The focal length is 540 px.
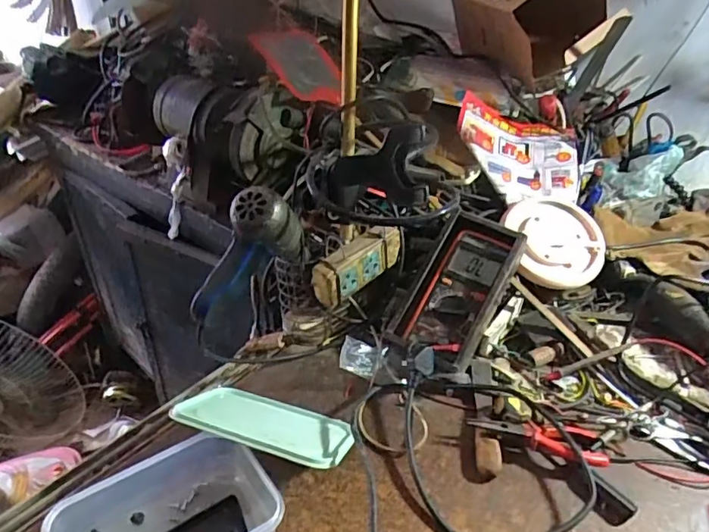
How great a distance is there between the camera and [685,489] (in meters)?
0.569

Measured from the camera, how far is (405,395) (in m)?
0.648

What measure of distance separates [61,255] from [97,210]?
405mm

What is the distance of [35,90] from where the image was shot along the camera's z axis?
4.182 ft

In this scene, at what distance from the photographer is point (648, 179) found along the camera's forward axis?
2.898ft

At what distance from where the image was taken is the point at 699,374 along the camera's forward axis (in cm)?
64.2

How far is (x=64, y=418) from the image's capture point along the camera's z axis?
1549mm

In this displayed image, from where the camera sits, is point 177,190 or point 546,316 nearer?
point 546,316

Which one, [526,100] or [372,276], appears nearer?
[372,276]

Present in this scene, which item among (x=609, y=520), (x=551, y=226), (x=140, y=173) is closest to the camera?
(x=609, y=520)

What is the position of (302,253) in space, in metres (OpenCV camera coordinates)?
(-0.064, -0.015, 0.661)

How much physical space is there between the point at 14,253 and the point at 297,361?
53.33 inches

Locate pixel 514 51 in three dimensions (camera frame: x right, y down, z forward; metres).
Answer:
(0.299, -0.400, 1.008)

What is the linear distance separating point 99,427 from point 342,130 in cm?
128.3

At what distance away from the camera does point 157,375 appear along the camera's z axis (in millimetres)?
1291

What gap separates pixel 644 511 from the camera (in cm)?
54.2

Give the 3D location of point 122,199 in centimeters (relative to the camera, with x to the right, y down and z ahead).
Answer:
(-48.8, -13.9, 113.3)

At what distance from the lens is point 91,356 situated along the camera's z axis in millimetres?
1610

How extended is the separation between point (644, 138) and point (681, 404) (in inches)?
21.97

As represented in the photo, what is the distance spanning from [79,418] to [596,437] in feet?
4.778

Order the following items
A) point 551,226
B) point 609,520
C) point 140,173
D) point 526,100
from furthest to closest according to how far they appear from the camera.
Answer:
point 140,173
point 526,100
point 551,226
point 609,520

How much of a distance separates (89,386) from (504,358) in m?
1.286

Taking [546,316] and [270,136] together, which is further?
[270,136]
